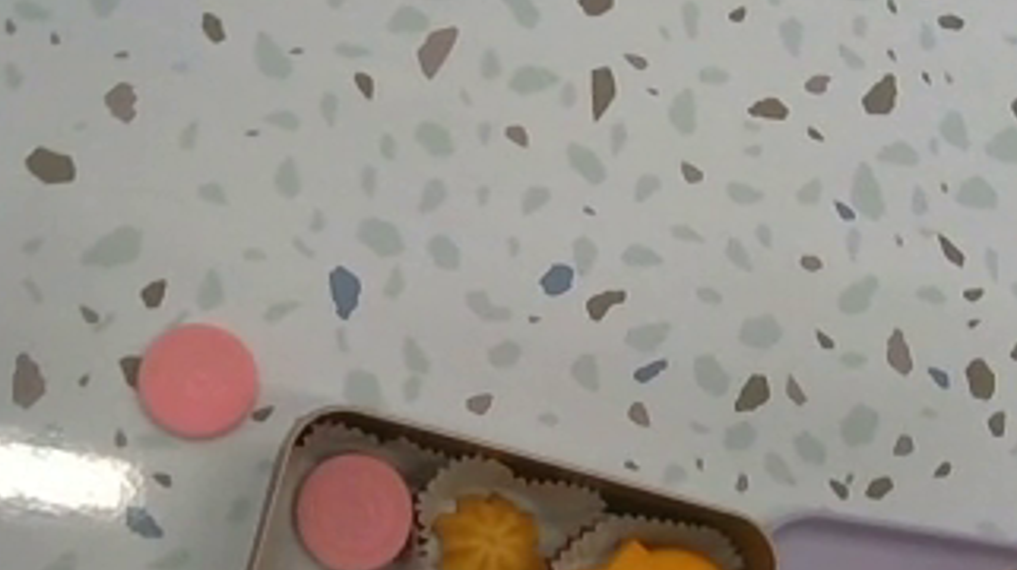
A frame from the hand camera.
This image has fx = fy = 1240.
Prompt: Is the pink disc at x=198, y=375 narrow enough for fingers limited to a 3 centimetres opening? Format: JSON
Response: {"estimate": false}

Prompt: Look at the pink disc: is the brown box at x=622, y=495 to its left or its right in the photo? Format: JSON
Response: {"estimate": "right"}

Prompt: Which way, up or down in the image, would the brown box at x=622, y=495 have to slide to end up at the pink disc? Format: JSON
Response: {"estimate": "up"}

